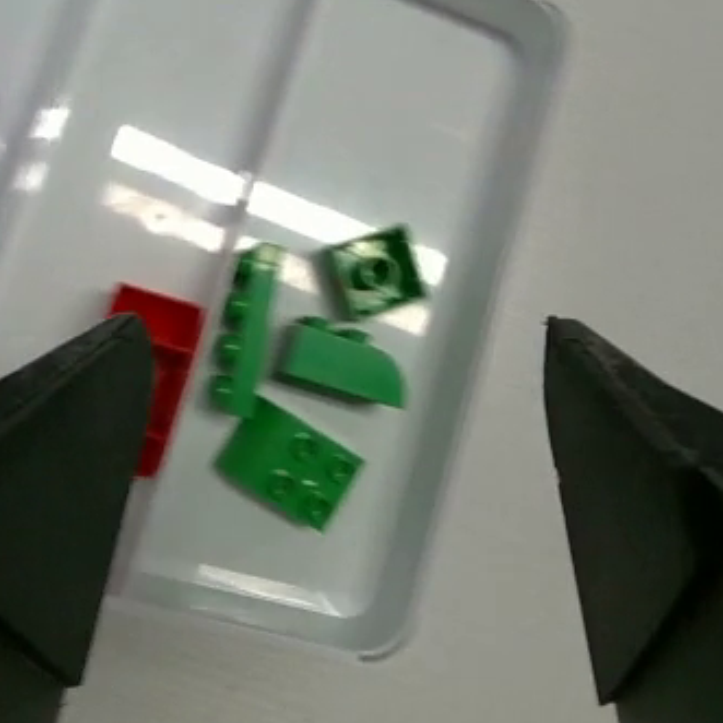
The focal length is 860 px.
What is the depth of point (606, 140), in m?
0.41
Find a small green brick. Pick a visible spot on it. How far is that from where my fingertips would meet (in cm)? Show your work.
Where the fingertips would meet: pixel (343, 336), depth ≈ 14.9 cm
Small green brick: pixel (300, 472), depth ≈ 32.5 cm
Ahead = object depth - fingertip depth = 32.5 - 14.9 = 17.6 cm
Right of the fingertips ≈ -2.3 cm
Down from the fingertips ≈ 7.1 cm
Straight-line distance = √(ahead² + right² + down²) = √(17.6² + (-2.3)² + 7.1²) = 19.1 cm
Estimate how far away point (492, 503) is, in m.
0.37
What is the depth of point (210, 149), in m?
0.35
